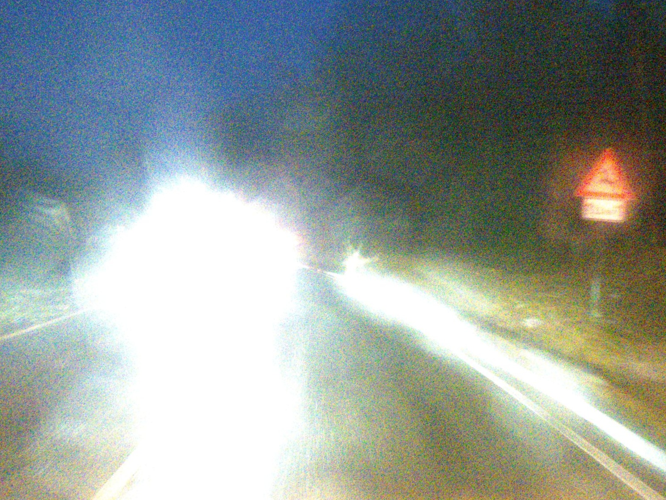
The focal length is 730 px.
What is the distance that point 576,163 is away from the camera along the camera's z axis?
1109 centimetres

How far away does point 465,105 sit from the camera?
26350 millimetres

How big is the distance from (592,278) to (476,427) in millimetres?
13124

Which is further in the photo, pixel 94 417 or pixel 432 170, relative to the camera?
pixel 432 170

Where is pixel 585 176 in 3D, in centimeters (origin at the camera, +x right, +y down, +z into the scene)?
(388, -108, 1108)

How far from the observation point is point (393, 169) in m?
38.4

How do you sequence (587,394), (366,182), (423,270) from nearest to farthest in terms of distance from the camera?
(587,394)
(423,270)
(366,182)

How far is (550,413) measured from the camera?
6.88 metres

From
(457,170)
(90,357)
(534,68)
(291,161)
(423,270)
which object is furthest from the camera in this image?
(291,161)

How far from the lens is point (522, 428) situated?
6589 millimetres

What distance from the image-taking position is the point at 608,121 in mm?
18689

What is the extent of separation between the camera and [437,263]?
26.7m

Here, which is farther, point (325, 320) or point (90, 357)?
point (325, 320)

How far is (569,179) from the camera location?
11156 millimetres

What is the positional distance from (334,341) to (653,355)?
495 centimetres

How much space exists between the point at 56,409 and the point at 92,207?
77.5 meters

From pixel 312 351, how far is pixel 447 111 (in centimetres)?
2320

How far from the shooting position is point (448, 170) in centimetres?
3159

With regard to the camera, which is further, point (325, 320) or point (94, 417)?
point (325, 320)

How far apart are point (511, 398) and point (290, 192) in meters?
67.3

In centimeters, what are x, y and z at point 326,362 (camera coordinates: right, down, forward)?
(-9, 145, 980)

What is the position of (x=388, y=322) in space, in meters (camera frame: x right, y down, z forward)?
(1.17, 1.45, 15.29)

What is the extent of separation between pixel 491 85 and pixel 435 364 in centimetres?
1778
